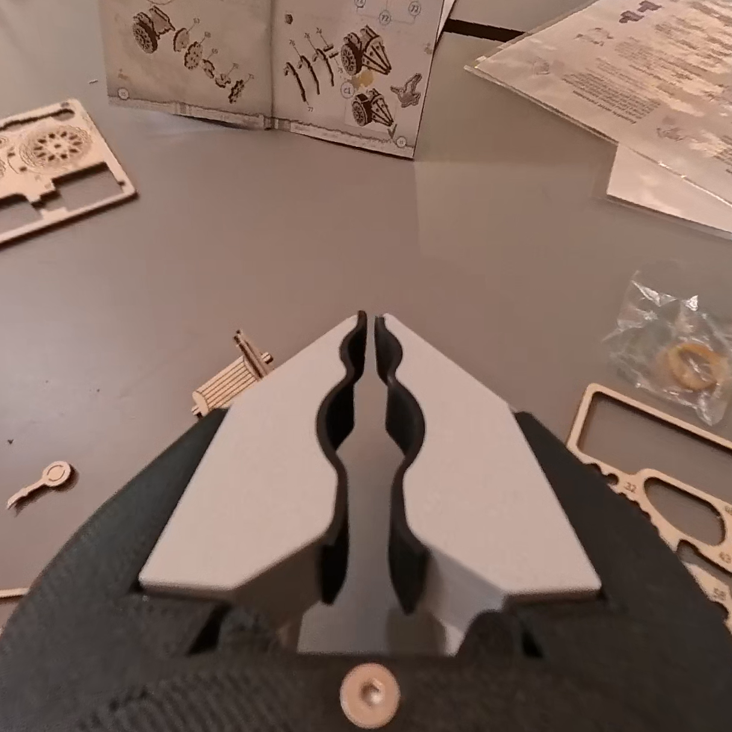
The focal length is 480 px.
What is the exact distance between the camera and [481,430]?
90 millimetres

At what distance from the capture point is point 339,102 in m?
0.263

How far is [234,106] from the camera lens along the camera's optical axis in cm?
27.2

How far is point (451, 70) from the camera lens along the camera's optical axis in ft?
1.043

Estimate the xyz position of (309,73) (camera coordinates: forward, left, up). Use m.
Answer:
(0.260, 0.030, 0.158)

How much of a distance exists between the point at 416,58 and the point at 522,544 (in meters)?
0.251

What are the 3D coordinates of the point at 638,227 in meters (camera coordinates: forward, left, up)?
(0.244, -0.140, 0.071)

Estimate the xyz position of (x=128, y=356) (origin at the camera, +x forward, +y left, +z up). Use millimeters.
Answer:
(199, 96, 4)

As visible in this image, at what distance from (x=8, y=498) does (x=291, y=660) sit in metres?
0.164

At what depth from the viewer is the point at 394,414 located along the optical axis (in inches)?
4.26

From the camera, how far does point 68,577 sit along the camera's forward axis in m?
0.066

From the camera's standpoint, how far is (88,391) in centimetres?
19.1

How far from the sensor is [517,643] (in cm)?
5.8

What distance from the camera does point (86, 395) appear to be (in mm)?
190

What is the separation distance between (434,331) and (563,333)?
0.185 ft

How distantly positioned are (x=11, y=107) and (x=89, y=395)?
213 mm

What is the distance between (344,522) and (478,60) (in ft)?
1.139

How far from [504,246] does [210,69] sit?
0.606 feet
